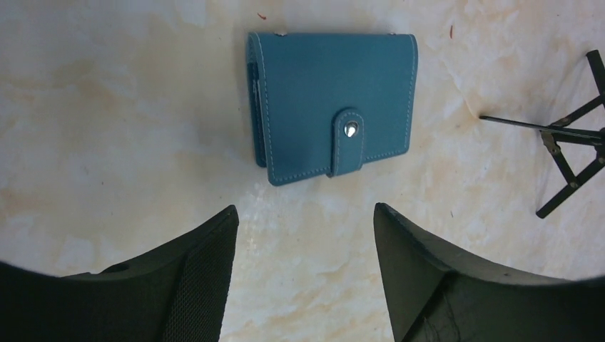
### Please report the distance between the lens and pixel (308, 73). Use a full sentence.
The picture puts pixel (308, 73) at a depth of 6.4 inches.

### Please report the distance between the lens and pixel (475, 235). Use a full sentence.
The picture puts pixel (475, 235) at a depth of 12.3 inches.

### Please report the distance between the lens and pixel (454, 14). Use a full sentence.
The picture puts pixel (454, 14) at a depth of 8.9 inches.

